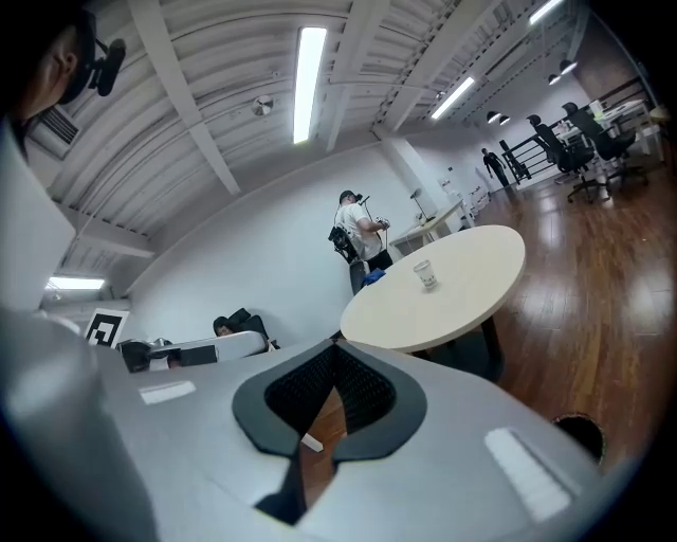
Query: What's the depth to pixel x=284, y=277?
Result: Pixel x=284, y=277 is at a depth of 2.15m.
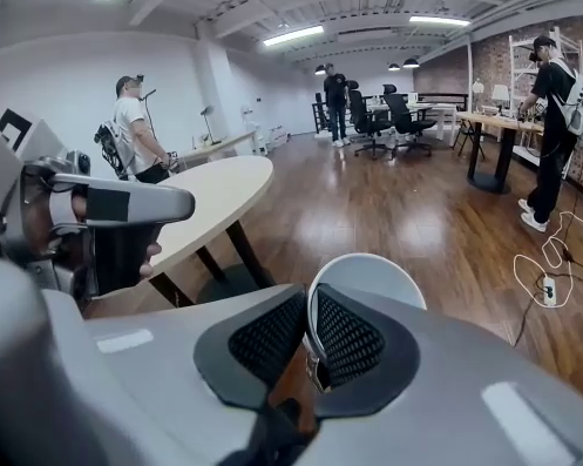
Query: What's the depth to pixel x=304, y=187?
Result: Pixel x=304, y=187 is at a depth of 2.12m.
